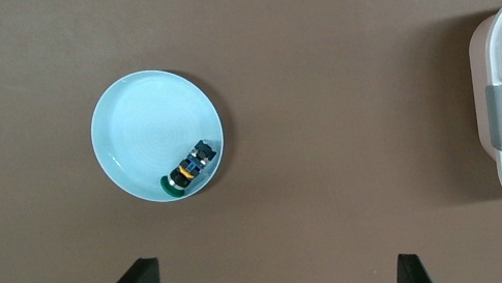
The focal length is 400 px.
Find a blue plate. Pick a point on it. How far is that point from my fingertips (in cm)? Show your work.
Where the fingertips would meet: pixel (281, 263), depth ≈ 16.4 cm
Blue plate: pixel (152, 116), depth ≈ 56.5 cm
Ahead = object depth - fingertip depth = 56.5 - 16.4 = 40.1 cm
Right of the fingertips ≈ -20.7 cm
Down from the fingertips ≈ -5.5 cm
Total distance = sqrt(ahead^2 + right^2 + down^2) = sqrt(40.1^2 + (-20.7)^2 + (-5.5)^2) = 45.5 cm
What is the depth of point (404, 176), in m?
0.563
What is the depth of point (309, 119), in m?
0.555
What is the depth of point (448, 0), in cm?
51.8
